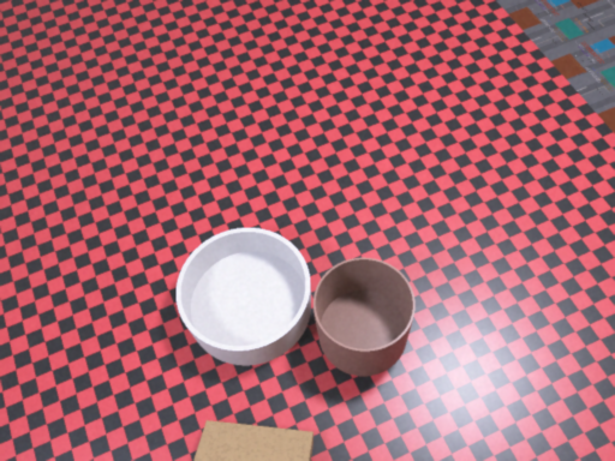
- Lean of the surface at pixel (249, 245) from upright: 3 degrees
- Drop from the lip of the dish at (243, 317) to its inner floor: 0.036 metres
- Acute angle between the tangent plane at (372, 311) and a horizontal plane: 0 degrees
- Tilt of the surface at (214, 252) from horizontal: 88 degrees
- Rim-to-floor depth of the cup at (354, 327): 0.058 metres
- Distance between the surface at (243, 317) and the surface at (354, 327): 0.099 metres
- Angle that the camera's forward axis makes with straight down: 30 degrees
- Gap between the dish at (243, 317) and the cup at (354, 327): 0.008 metres
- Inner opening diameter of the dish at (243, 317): 0.107 metres
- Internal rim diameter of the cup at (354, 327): 0.076 metres
